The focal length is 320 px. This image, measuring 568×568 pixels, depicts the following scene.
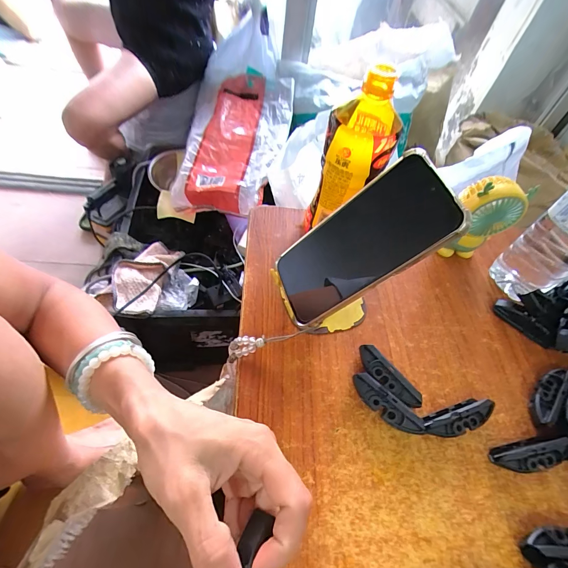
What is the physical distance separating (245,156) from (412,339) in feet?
2.092

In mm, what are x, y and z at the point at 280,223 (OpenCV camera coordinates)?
(-5, -79, 421)

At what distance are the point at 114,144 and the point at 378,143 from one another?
0.891 meters

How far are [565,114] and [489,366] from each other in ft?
4.066

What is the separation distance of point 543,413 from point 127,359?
373 millimetres

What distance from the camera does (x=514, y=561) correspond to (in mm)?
245

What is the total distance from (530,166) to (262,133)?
31.93 inches

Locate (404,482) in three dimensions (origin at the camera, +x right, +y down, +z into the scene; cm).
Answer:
(10.0, 16.5, 26.7)

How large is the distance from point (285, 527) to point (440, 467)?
0.184m

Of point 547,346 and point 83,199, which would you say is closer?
point 547,346

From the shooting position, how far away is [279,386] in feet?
0.981

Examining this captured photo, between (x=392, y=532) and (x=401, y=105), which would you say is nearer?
(x=392, y=532)

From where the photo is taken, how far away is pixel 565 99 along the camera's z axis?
1.057m

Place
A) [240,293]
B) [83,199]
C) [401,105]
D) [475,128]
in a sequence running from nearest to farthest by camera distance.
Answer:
[240,293]
[401,105]
[475,128]
[83,199]

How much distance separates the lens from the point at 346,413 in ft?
0.963

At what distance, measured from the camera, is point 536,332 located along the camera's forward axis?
36.1cm

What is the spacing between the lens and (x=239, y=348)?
1.023 feet

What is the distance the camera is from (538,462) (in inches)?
10.88

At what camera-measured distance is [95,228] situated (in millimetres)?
1049

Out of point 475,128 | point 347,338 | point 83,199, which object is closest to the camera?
point 347,338

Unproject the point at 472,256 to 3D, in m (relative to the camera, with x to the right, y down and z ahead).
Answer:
(0.256, -0.037, 0.433)

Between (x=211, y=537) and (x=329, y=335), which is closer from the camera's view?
(x=211, y=537)

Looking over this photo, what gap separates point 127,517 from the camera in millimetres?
401
